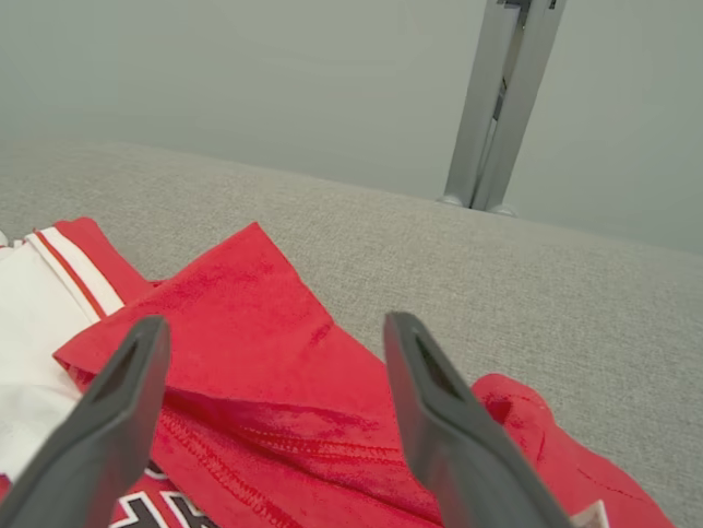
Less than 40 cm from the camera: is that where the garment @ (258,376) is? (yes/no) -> Yes
